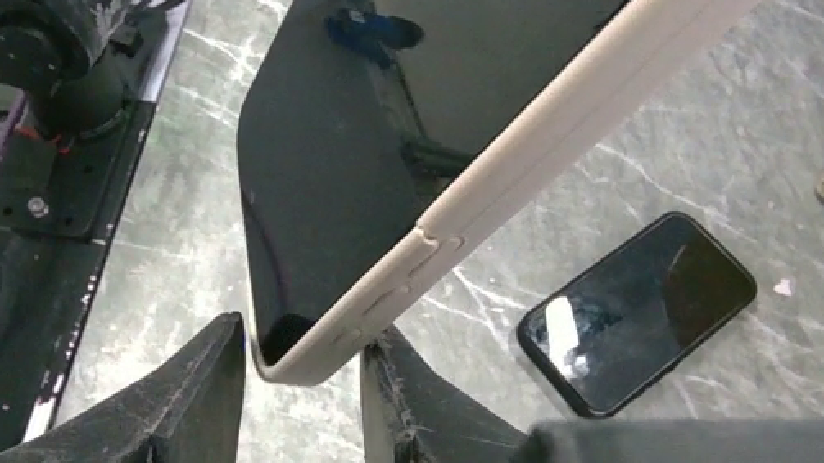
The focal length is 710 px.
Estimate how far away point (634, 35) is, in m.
0.067
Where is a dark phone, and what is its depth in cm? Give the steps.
Location: (633, 313)
Edge pixels: (598, 263), (677, 363)
Span in the image = sqrt((677 - 598)**2 + (363 - 263)**2) = 127 px
True span ~ 7.5 cm
Distance = focal length * true span / span in the image = 710 * 7.5 / 127 = 41.9 cm
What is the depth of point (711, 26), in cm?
6.6
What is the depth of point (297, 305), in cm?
13.1
